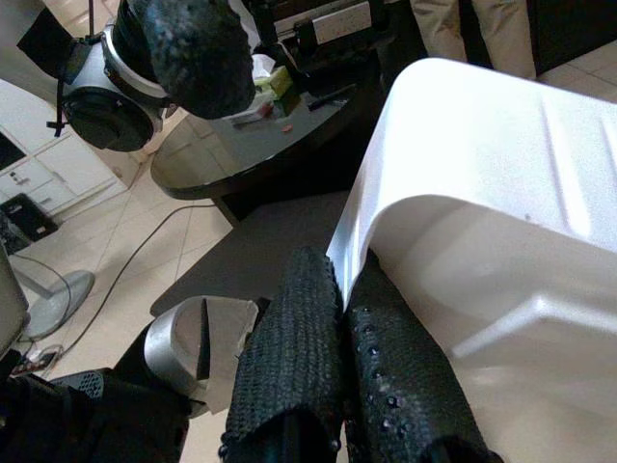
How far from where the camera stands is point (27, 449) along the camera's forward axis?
0.657 ft

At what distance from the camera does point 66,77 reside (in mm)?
268

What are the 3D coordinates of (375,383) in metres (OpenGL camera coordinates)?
(0.010, -0.023, -0.057)

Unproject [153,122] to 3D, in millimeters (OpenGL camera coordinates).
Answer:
(-122, 82, -298)

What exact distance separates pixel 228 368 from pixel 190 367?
0.029 m

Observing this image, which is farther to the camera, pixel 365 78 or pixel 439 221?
pixel 365 78

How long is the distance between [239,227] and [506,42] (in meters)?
0.807

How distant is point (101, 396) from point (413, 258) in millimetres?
243

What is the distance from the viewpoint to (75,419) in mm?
224

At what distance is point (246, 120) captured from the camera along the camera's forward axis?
1122 millimetres

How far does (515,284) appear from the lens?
0.078 m

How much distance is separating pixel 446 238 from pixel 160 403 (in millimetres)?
272

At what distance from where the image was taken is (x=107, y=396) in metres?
0.246

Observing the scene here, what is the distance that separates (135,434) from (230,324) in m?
0.098

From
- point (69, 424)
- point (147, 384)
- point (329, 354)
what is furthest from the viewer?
point (147, 384)

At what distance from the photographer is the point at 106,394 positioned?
24.6 centimetres

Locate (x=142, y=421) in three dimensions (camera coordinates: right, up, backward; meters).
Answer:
(-0.114, -0.130, -0.259)

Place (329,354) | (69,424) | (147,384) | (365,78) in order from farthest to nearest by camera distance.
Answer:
(365,78), (147,384), (69,424), (329,354)

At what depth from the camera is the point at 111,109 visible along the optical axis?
10.80 inches

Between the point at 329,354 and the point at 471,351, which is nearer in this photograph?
the point at 329,354

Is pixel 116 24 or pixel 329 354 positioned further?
pixel 116 24

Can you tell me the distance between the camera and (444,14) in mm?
948

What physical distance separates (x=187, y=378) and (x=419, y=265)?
0.837 ft
